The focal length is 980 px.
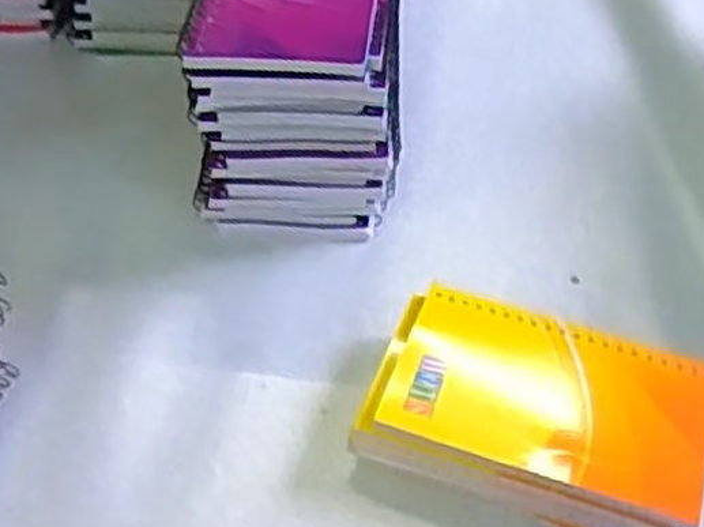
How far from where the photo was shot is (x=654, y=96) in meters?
0.588

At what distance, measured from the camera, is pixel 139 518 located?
1.305ft

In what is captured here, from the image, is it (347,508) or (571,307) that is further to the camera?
(571,307)

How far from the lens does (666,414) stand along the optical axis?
405mm

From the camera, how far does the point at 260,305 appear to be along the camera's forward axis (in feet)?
1.575

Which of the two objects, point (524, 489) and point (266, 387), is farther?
point (266, 387)

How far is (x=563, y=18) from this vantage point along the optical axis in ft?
2.117

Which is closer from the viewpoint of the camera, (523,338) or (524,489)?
(524,489)

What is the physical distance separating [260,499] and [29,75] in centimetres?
34.2

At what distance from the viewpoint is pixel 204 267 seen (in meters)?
0.500

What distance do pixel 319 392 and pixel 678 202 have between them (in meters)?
0.225

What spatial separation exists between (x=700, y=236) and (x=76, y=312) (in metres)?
0.317

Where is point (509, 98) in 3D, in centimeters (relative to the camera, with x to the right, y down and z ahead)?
(9.5, -10.0, 59.3)

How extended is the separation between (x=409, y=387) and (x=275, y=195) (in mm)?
141

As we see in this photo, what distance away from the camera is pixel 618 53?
61.7 centimetres

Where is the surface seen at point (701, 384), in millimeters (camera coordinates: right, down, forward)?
(148, 51, 415)

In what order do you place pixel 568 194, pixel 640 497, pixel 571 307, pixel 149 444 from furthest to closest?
pixel 568 194 → pixel 571 307 → pixel 149 444 → pixel 640 497

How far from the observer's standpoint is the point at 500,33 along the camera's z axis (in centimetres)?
63.5

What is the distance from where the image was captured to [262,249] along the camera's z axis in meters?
0.509

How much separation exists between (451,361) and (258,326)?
103 mm

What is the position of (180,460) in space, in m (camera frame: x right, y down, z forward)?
(-0.073, 0.085, 0.417)

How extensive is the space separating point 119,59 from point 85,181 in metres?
0.108

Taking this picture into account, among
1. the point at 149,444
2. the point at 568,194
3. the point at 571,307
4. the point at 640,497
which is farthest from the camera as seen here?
the point at 568,194
